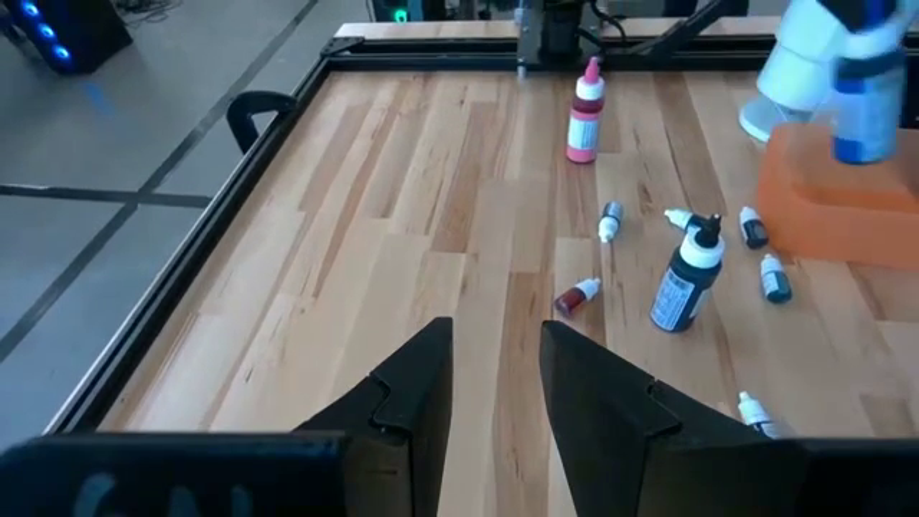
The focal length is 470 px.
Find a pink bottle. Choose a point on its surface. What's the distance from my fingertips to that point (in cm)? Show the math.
Where the fingertips would meet: at (505, 344), depth: about 11.0 cm
Pink bottle: at (589, 94), depth: about 48.0 cm
Forward = object depth - fingertip depth = 48.0 - 11.0 = 37.0 cm
Right of the fingertips: about 12.1 cm
Down from the fingertips: about -19.4 cm
Straight-line distance = sqrt(forward^2 + right^2 + down^2) = sqrt(37.0^2 + 12.1^2 + (-19.4)^2) = 43.5 cm
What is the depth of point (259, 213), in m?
0.530
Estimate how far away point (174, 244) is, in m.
1.667
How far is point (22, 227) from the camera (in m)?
1.806
